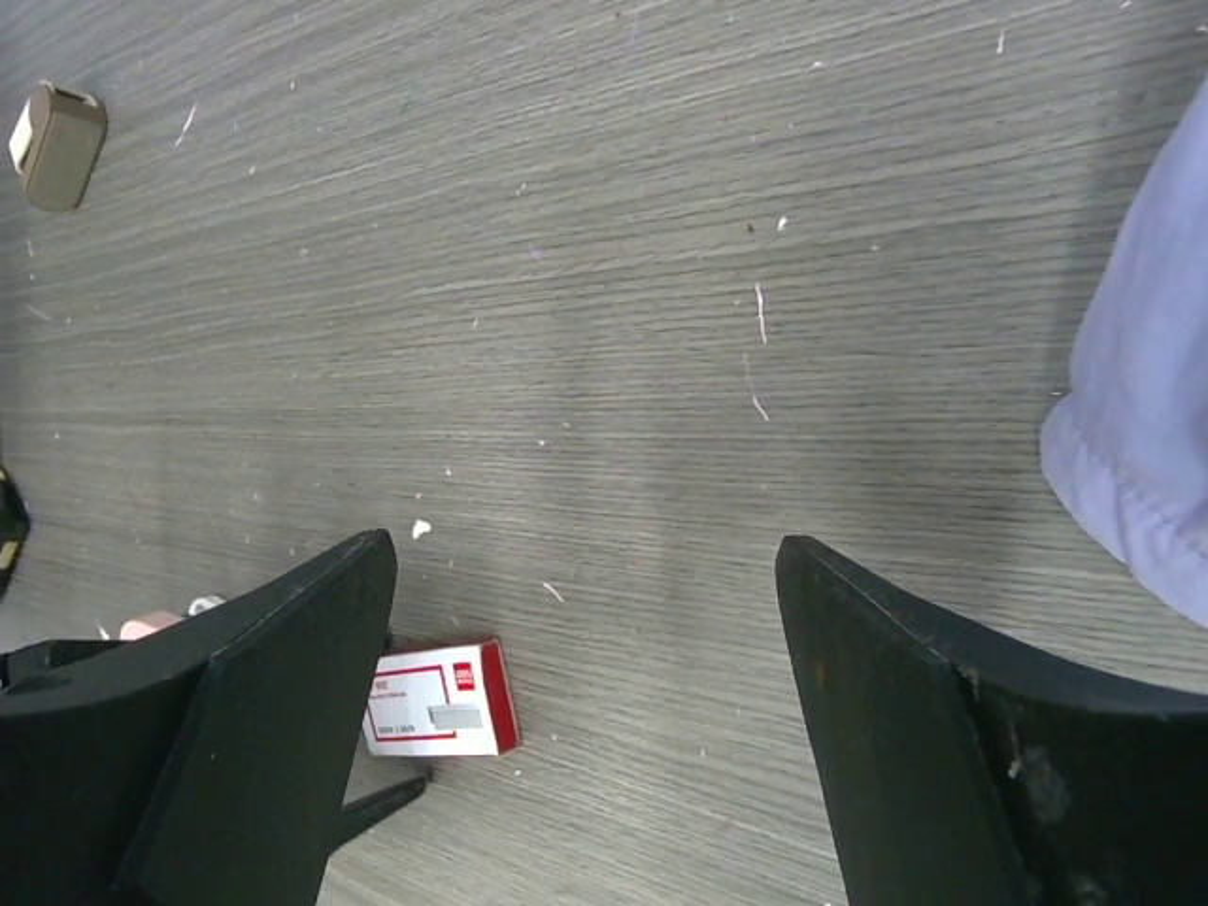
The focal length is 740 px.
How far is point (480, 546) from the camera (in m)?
0.270
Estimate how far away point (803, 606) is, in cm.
13.2
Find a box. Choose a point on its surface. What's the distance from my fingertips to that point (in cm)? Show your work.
Where the fingertips would meet: at (582, 550), depth ≈ 14.9 cm
Box: at (438, 699), depth ≈ 27.1 cm
Ahead = object depth − fingertip depth = 27.1 − 14.9 = 12.2 cm
Right of the fingertips ≈ -5.5 cm
Down from the fingertips ≈ 6.9 cm
Total distance = √(ahead² + right² + down²) = √(12.2² + (-5.5)² + 6.9²) = 15.1 cm
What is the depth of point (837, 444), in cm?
19.9
